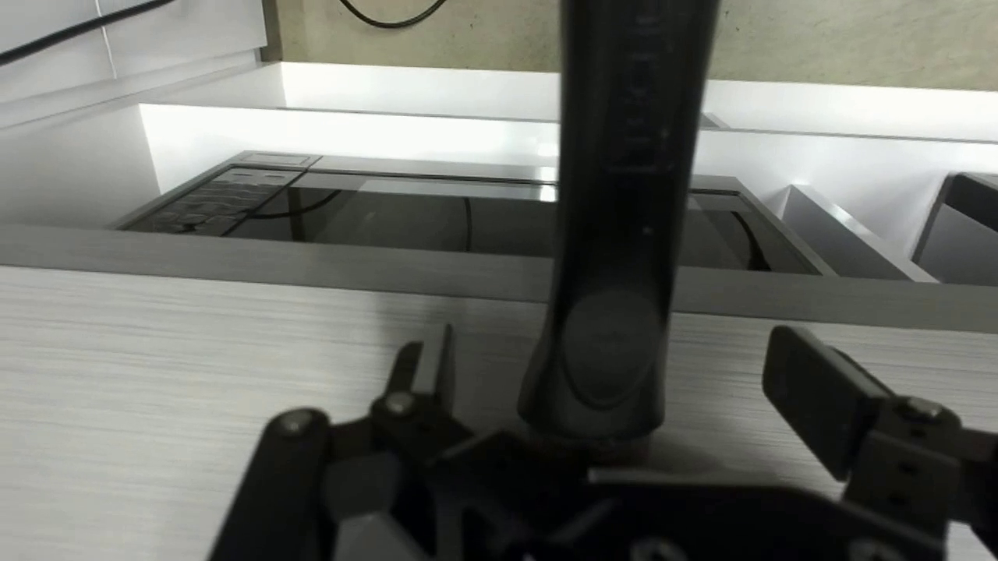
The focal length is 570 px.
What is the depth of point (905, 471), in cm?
9.1
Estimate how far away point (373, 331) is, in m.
0.216
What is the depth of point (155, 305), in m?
0.218
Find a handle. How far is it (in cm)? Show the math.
Pixel: (624, 234)
Endpoints: (558, 213), (682, 226)
Apparent span = sqrt((682 - 558)^2 + (226 - 213)^2) = 125 px
Actual span: about 2.3 cm
Depth = focal length * actual span / apparent span = 570 * 2.3 / 125 = 10.5 cm
